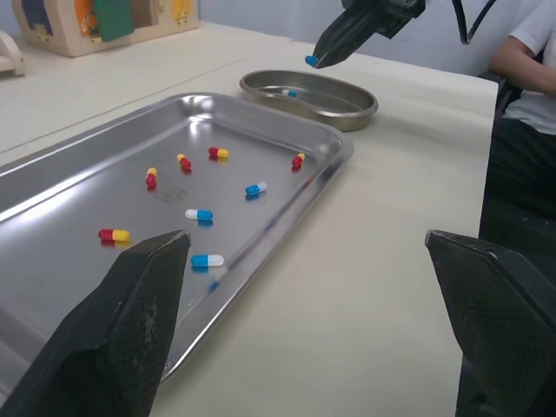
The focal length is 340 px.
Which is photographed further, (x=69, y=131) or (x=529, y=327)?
(x=69, y=131)

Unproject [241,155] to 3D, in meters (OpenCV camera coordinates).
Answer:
(-0.036, -0.051, 0.333)

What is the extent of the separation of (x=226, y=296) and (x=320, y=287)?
0.066 meters

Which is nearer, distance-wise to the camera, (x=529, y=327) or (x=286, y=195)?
(x=529, y=327)

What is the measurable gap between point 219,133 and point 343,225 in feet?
0.584

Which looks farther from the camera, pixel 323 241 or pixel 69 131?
pixel 69 131

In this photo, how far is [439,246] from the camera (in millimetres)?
96

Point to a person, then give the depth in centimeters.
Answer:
(527,61), 105.2 centimeters

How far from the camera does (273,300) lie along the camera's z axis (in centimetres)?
20.4

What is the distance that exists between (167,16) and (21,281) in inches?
23.79

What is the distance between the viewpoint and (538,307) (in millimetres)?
61

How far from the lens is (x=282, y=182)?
0.301 meters

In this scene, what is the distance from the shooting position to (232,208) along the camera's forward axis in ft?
0.880

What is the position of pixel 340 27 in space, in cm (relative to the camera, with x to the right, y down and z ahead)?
(5.7, -16.7, 31.1)

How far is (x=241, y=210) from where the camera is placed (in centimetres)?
26.8

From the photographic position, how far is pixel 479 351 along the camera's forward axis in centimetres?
7.6

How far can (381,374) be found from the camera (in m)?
0.174

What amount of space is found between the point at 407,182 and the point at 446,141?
0.120 m
